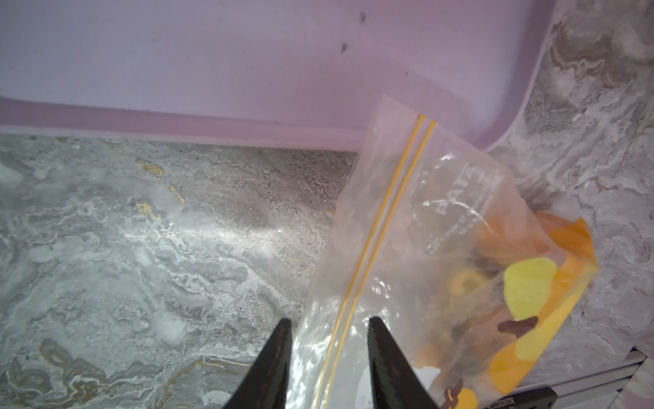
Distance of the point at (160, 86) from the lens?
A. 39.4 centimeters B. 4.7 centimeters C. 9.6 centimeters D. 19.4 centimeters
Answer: C
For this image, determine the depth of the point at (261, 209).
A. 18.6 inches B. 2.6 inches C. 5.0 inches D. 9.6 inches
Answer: C
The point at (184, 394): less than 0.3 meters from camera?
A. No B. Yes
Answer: B
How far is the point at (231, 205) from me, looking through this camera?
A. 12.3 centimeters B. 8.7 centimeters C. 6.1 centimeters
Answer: A
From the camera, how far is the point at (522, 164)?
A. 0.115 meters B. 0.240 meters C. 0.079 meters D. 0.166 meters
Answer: D
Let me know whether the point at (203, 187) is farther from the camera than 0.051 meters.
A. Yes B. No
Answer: A
